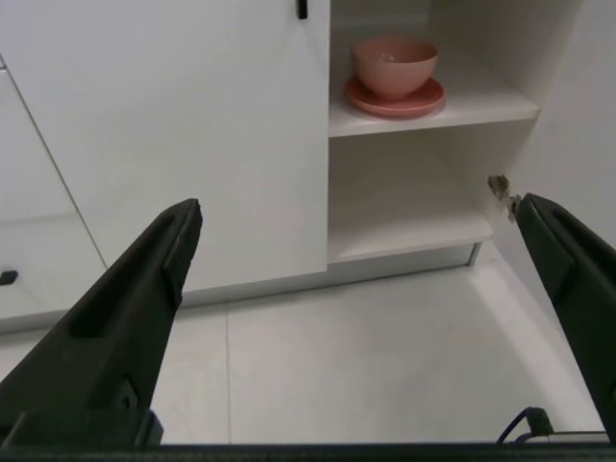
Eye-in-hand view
The spot at column 445, row 149 and the spot at column 212, row 363: which of them is farther from the lens?
The spot at column 445, row 149.
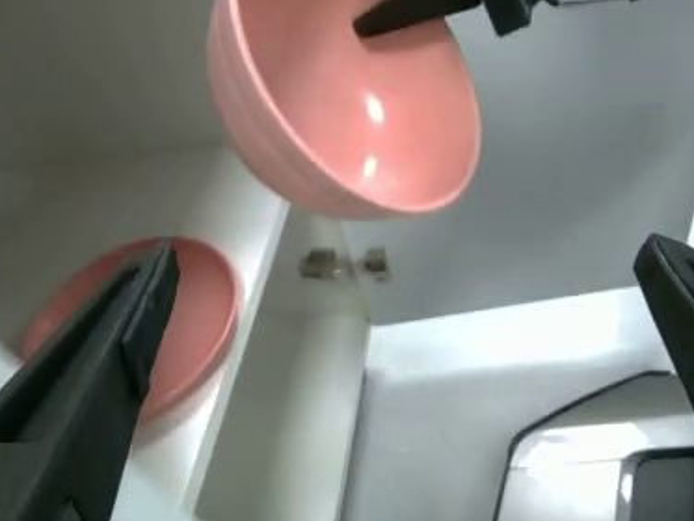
The spot at column 497, row 205 and the spot at column 374, row 335: which of them is farther from the lens?
The spot at column 374, row 335.
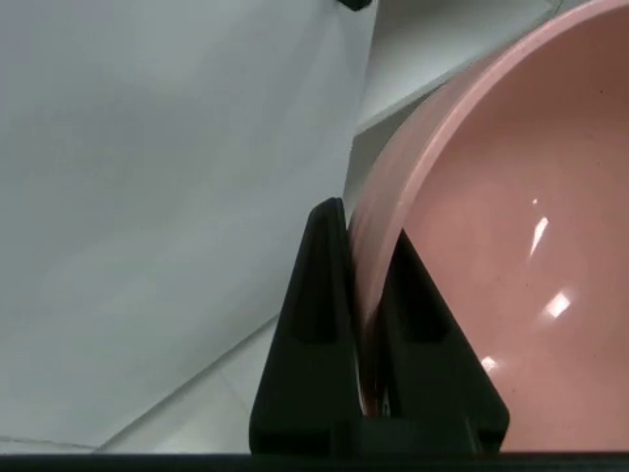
The spot at column 291, row 79 and the spot at column 602, row 227: which of them is farther from the lens?
The spot at column 291, row 79.
